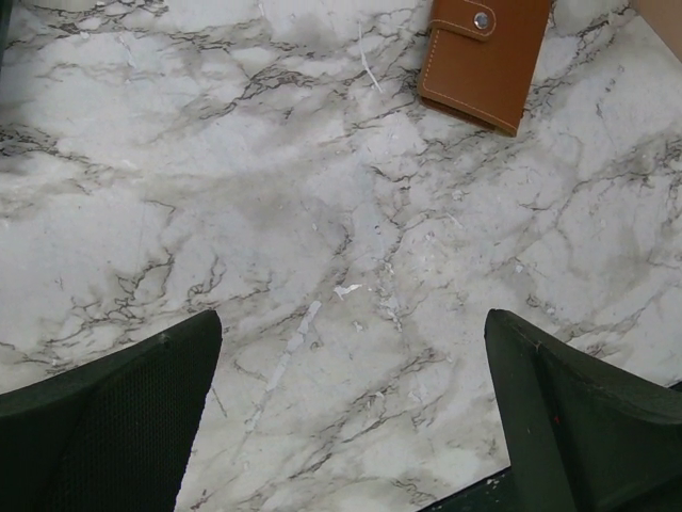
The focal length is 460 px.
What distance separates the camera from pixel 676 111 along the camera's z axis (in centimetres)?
34.8

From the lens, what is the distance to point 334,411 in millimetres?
301

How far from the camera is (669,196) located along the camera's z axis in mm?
357

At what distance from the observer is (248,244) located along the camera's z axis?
0.274m

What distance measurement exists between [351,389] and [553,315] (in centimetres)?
16.5

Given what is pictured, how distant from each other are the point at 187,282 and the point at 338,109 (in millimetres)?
133

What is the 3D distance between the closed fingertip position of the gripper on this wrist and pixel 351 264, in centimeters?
14.4

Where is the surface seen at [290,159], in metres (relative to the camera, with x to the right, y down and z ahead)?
(-0.029, -0.056, 0.274)

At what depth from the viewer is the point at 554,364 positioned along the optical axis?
9.3 centimetres

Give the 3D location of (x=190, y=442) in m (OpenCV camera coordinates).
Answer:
(-0.040, 0.050, 0.126)

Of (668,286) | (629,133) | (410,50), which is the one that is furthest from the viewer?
(668,286)

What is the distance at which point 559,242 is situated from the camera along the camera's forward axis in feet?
1.093

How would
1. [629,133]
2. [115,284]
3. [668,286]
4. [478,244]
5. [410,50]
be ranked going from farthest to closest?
[668,286] > [629,133] > [478,244] > [410,50] > [115,284]

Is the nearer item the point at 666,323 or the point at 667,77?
the point at 667,77

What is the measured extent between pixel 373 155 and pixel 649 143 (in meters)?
0.231

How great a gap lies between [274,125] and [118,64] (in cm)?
8.3

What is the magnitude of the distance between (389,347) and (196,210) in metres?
0.148

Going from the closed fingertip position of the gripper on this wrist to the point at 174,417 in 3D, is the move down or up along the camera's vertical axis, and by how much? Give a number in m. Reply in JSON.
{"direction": "down", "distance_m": 0.020}

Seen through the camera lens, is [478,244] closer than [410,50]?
No

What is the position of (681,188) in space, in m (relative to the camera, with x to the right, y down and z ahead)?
(0.281, -0.056, 0.359)

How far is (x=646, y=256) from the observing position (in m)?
0.358

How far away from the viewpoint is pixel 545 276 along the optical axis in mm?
334

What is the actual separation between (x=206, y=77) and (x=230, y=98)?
0.053 feet

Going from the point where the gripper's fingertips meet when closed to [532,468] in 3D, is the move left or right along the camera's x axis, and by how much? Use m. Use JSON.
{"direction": "right", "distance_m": 0.042}

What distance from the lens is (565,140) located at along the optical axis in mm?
323

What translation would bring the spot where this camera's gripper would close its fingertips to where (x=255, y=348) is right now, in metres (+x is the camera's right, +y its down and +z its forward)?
(-0.055, 0.035, 0.134)

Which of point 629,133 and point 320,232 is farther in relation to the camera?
point 629,133
